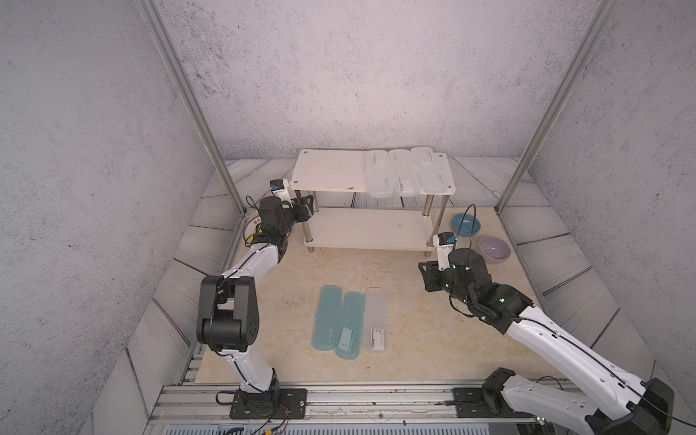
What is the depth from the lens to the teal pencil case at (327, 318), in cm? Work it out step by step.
Real size ≈ 22.1 cm
Edges: (323, 351), (331, 285)
Apparent size = sqrt((331 - 323)^2 + (351 - 285)^2) = 66 px
Focal length ≈ 270 px
Distance from the camera = focal length * real size / apparent size = 270 * 22.1 / 66 = 90.4 cm
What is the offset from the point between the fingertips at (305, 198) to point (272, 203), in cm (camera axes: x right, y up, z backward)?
-4.9, -3.5, 20.1
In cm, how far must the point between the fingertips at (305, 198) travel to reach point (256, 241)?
27.4
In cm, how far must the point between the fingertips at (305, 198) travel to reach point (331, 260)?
27.8
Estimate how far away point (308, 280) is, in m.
1.006
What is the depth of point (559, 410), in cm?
51.3
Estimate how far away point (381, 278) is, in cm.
100.5
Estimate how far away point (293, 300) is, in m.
0.953
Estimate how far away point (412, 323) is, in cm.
90.1
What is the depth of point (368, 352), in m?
0.838
